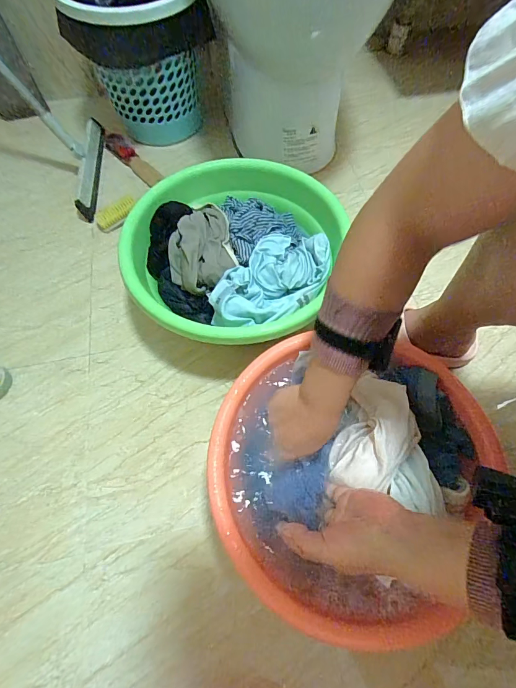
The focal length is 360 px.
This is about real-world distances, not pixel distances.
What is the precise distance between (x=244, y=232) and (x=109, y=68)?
45.4 centimetres

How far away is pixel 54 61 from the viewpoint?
2.797 ft

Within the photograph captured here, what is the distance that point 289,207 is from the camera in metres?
0.673

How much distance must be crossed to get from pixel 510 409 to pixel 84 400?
27.46 inches

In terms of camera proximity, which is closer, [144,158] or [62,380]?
[62,380]

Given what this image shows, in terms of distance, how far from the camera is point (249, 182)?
25.52 inches

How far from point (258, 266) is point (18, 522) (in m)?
0.493

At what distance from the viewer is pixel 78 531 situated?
506 mm

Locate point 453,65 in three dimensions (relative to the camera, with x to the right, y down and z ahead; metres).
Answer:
(0.468, -0.667, 0.807)

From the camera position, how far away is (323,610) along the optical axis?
1.201ft

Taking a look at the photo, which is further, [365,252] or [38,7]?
[38,7]

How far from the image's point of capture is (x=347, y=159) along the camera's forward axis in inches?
31.59

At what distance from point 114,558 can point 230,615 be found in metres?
0.167

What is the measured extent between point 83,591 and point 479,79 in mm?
640

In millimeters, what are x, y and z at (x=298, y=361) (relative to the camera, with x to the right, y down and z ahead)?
(58, 23, 498)

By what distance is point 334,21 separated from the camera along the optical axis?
0.533m

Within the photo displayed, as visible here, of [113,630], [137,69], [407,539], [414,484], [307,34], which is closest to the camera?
[407,539]

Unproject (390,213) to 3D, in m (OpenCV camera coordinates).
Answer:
(0.118, -0.116, 0.305)

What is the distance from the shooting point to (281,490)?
0.431 meters

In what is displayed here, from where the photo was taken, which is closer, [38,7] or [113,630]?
[113,630]

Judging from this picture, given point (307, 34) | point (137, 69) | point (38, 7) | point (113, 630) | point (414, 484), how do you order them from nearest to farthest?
point (414, 484) → point (113, 630) → point (307, 34) → point (137, 69) → point (38, 7)

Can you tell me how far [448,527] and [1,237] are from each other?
89.3 cm

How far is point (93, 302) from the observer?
664 millimetres
